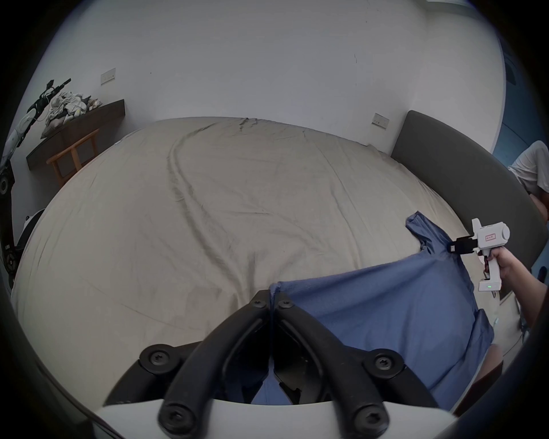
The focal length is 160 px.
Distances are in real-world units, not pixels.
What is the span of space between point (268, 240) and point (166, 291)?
0.17 meters

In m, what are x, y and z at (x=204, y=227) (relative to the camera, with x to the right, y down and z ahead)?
(-0.117, 0.012, 0.255)

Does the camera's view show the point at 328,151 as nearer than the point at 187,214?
No

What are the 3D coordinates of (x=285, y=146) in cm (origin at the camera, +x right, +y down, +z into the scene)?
(4.3, -29.5, 61.1)

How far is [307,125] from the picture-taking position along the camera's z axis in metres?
1.01

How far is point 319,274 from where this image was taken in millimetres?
230

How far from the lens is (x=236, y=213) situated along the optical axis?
293mm

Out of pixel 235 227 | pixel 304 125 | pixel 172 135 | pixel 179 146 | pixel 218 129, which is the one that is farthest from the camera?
pixel 304 125

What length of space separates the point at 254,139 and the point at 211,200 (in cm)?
42.8

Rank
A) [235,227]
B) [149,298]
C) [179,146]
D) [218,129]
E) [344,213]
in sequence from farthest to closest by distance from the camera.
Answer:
1. [218,129]
2. [179,146]
3. [344,213]
4. [235,227]
5. [149,298]

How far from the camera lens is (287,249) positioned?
0.835 feet

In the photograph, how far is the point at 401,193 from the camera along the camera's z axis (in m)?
0.54

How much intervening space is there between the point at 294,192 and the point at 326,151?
44.8cm

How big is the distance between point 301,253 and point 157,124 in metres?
1.09

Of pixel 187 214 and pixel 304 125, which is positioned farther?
pixel 304 125

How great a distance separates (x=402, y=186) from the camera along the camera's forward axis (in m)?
0.61

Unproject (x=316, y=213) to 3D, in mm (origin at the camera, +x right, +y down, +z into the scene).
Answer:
(88, -13, 333)

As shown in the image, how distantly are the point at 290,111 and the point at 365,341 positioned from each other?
1188 mm

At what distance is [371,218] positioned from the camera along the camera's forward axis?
1.187 ft

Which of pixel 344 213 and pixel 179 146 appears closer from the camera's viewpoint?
pixel 344 213

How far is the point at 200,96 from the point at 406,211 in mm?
1247

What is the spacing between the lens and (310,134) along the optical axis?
876mm

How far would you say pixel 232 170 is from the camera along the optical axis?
1.328 ft
